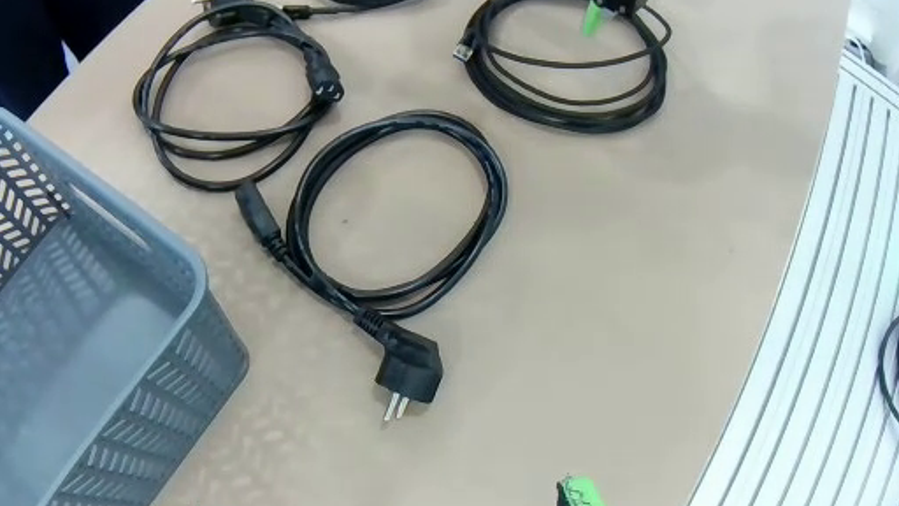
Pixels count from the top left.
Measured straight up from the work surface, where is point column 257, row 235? Its height is 16 millimeters.
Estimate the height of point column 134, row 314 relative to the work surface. Its height is 0 millimeters.
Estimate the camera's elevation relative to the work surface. It's 384 millimeters up.
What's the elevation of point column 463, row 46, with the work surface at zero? Its height is 16 millimeters.
